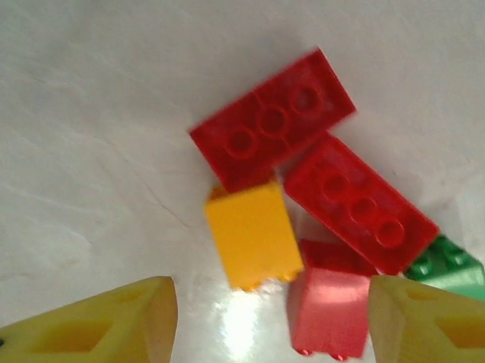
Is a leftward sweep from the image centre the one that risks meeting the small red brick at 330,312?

no

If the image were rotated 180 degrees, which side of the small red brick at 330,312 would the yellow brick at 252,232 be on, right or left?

right

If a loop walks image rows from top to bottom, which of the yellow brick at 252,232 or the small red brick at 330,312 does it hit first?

the yellow brick

